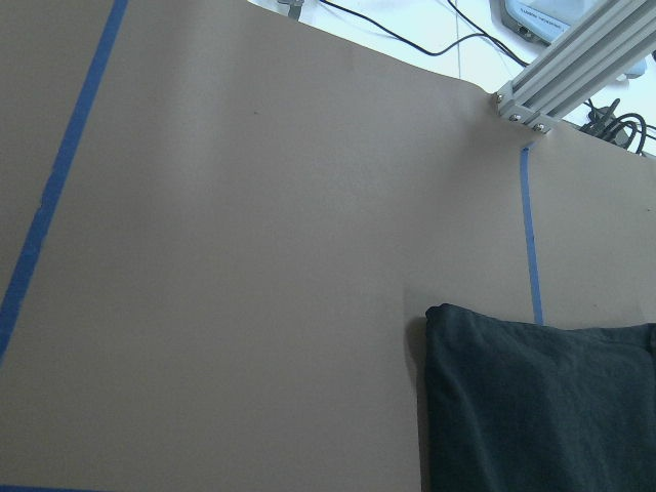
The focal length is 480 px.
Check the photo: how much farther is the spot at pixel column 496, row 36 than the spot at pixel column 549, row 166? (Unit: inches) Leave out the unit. 9.2
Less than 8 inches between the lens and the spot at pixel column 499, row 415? No.
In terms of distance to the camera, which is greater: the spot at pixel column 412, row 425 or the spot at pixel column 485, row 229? spot at pixel column 485, row 229
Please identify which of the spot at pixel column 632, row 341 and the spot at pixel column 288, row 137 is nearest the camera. spot at pixel column 288, row 137
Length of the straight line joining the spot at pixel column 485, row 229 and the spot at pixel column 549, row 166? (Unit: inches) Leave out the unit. 5.3
